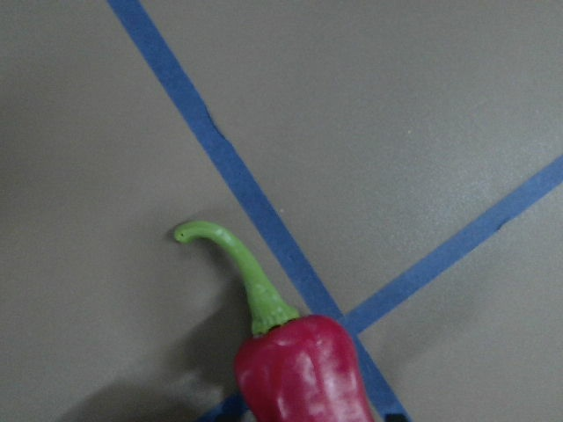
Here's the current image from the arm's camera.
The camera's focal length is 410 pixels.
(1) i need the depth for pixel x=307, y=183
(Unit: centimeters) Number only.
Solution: 16.7
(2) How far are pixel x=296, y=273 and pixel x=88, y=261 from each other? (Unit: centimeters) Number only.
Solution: 8.2
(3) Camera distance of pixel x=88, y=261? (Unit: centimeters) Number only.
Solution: 15.7
